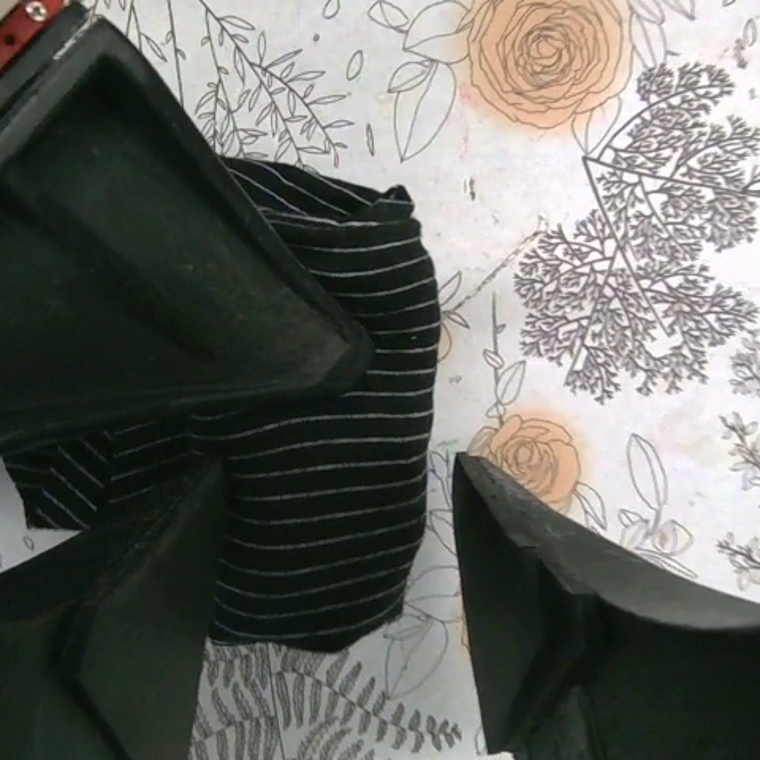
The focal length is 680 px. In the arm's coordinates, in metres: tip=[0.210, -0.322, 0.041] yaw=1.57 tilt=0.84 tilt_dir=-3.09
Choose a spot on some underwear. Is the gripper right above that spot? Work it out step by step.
Underwear: at (323, 458)
Spot straight below the gripper: (347, 472)
Gap right in the image ≈ -0.004 m
Gap up in the image ≈ 0.004 m
Image right, in the arm's axes = (cos(yaw), sin(yaw)) = (cos(1.57), sin(1.57)) = (0.001, 1.000)
Image up, in the arm's axes = (-sin(yaw), cos(yaw)) = (-1.000, 0.001)
Move = gap right * image right + gap up * image up = -0.004 * (0.001, 1.000) + 0.004 * (-1.000, 0.001) = (-0.004, -0.004) m
Target = tip + move = (0.210, -0.322) + (-0.004, -0.004) = (0.206, -0.326) m
Length of the move = sqrt((-0.004)^2 + (-0.004)^2) = 0.006 m
Lined up (within 0.02 m)? 0.006 < 0.02, so yes
